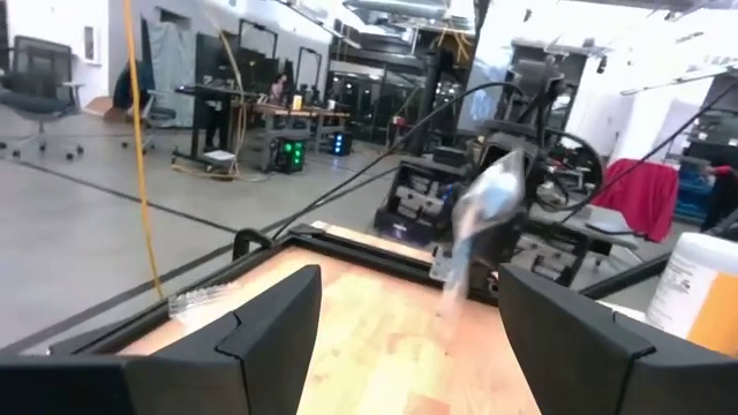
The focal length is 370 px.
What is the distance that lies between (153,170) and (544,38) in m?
5.081

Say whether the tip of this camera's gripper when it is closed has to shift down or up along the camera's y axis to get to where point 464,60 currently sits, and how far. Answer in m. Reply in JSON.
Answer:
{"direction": "up", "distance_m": 0.542}

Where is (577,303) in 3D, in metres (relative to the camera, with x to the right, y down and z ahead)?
(0.043, 0.020, 0.078)

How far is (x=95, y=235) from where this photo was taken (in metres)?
2.417

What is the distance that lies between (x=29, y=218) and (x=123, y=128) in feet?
10.195

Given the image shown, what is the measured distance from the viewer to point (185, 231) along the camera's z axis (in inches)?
108.03

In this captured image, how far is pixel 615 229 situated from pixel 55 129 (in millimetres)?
5625

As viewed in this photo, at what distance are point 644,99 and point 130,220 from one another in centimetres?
606.5

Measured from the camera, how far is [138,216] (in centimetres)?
284.9

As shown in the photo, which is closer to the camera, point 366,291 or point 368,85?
point 366,291

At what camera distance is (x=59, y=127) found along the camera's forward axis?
4.496m

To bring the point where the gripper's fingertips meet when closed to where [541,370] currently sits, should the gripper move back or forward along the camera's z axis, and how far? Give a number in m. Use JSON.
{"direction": "back", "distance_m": 0.026}

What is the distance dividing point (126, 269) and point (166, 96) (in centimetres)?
373.2

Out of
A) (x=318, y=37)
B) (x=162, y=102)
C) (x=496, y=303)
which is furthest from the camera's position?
(x=318, y=37)

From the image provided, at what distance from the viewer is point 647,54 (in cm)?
480.3

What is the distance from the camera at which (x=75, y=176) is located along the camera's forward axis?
11.009 feet

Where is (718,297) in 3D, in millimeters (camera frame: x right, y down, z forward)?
(445, 112, 474)

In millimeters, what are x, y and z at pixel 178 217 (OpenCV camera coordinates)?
(-1552, 51, 2977)

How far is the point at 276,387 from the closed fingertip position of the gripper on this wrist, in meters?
0.049

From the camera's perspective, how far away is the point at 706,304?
1.582ft

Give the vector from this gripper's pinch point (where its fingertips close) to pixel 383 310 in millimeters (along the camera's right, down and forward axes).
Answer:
(8, 136, 470)

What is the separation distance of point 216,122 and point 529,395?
480.1cm

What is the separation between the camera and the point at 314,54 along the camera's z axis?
569.7cm

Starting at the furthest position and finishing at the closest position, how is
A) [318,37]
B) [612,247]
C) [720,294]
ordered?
1. [318,37]
2. [612,247]
3. [720,294]

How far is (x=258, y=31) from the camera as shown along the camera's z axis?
5221 millimetres

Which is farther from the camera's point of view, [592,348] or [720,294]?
[720,294]

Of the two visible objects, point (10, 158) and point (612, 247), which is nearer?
point (612, 247)
